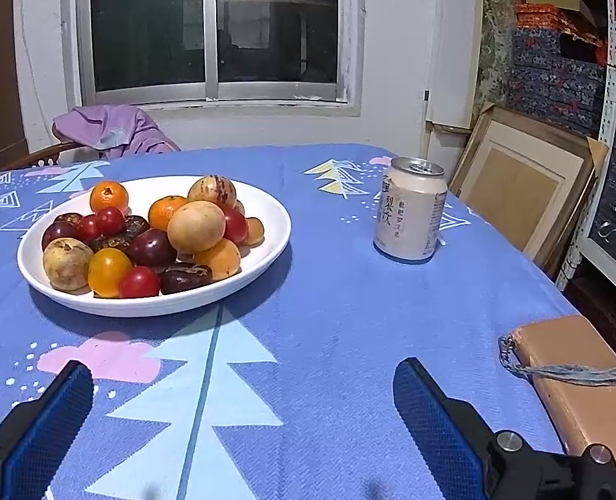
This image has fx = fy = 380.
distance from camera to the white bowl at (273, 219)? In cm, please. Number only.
36.2
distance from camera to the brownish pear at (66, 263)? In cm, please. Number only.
24.3
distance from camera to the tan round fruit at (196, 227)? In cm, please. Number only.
26.9
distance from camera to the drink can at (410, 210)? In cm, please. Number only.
33.5
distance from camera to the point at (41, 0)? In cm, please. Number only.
94.1
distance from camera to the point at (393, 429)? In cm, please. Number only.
19.5
